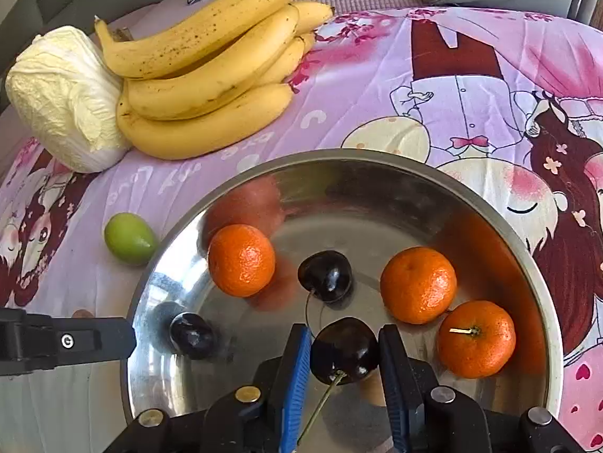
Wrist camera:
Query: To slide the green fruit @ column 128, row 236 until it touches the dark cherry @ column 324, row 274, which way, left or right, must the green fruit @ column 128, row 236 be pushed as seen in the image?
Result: right
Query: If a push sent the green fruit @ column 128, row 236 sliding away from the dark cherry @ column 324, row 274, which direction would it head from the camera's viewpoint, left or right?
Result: left
